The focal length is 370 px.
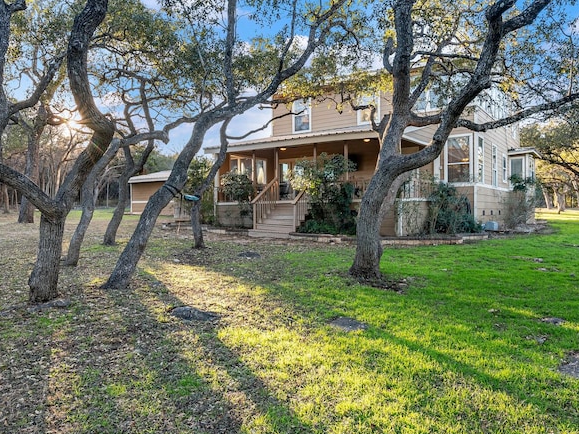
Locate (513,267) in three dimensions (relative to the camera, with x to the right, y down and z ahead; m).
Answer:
(4.74, 1.07, 7.82)

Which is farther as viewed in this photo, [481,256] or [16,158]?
[16,158]

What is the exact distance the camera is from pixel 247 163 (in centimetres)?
1987

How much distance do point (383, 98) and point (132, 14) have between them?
29.9 ft

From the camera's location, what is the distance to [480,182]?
14396 mm

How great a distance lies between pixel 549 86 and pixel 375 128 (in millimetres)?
3758

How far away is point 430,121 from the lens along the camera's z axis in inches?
313

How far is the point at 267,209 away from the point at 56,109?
8.29m

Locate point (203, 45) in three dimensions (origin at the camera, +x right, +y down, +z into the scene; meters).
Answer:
(-2.17, -4.32, 9.55)

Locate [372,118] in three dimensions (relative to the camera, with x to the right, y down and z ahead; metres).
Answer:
(2.23, -2.64, 10.04)

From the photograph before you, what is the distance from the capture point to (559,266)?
7958 millimetres

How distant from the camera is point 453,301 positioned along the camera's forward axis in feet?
17.8

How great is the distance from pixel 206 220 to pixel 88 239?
18.6 feet

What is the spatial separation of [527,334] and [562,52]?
6738 mm

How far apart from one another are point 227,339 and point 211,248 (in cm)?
689

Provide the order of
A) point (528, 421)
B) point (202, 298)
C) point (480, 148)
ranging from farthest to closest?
point (480, 148) → point (202, 298) → point (528, 421)

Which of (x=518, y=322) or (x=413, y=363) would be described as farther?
(x=518, y=322)

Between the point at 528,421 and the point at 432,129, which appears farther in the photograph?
the point at 432,129

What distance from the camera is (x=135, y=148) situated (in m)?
25.4

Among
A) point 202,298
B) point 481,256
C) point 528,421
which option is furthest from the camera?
point 481,256

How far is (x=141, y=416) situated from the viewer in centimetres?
265

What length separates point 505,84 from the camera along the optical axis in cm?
843

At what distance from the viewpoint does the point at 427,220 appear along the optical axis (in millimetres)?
12728
